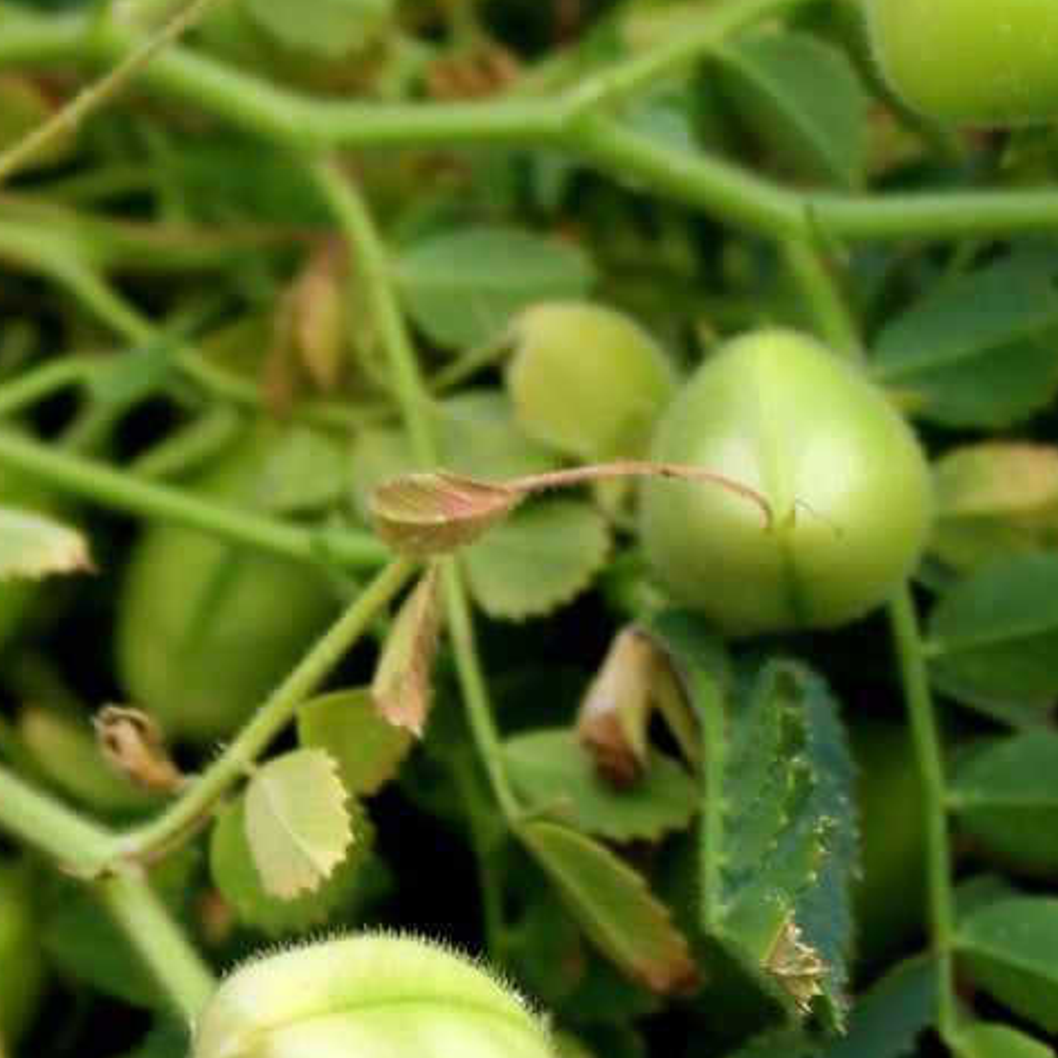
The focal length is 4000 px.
How far is point (1020,731) from me, looking through this camera?
A) 857 mm B) 1514 mm C) 274 mm D) 485 mm
Answer: C) 274 mm
Give me the range from the camera to the green leaf near (782,832).
A) 248 mm B) 129 mm C) 67 mm
Answer: A) 248 mm
Based on this photo, what's the distance between point (821,537) and the green leaf near (782,832)?
A) 172 mm B) 40 mm C) 83 mm D) 19 mm
Answer: D) 19 mm
Which is closer: point (266,636), point (821,537)?
A) point (266,636) B) point (821,537)
Answer: B) point (821,537)
How much distance separates the camera from point (1036,603)?
A) 395 mm B) 577 mm C) 271 mm
Answer: C) 271 mm
What's the 3D distance point (1036,603) to point (266,636)?
A) 22 mm B) 36 mm C) 13 mm D) 60 mm
Answer: D) 60 mm
